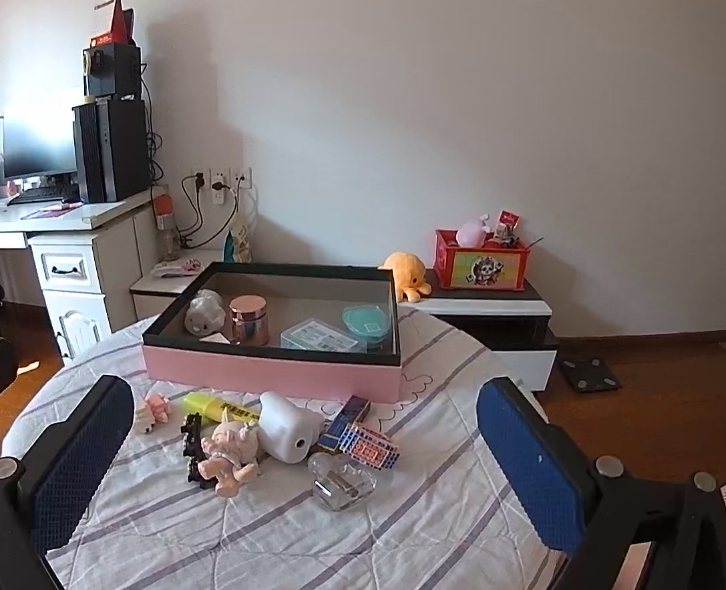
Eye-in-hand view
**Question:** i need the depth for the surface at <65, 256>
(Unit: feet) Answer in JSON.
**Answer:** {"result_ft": 3.5}

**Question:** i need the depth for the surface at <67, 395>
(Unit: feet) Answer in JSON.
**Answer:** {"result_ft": 1.2}

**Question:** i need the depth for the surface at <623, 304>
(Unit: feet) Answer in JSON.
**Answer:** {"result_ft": 5.8}

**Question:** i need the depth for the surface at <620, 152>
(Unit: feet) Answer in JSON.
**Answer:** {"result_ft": 4.9}

